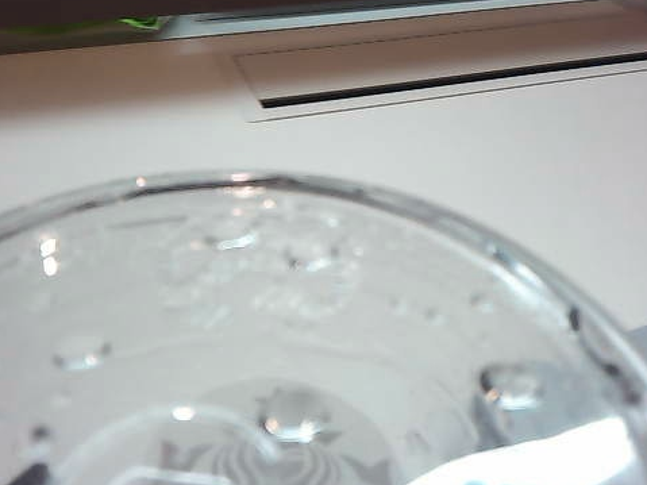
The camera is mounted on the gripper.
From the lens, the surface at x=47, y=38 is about 46.1 centimeters away.
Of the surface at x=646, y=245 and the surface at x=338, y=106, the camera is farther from the surface at x=338, y=106.
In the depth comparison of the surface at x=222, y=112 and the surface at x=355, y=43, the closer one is the surface at x=222, y=112.
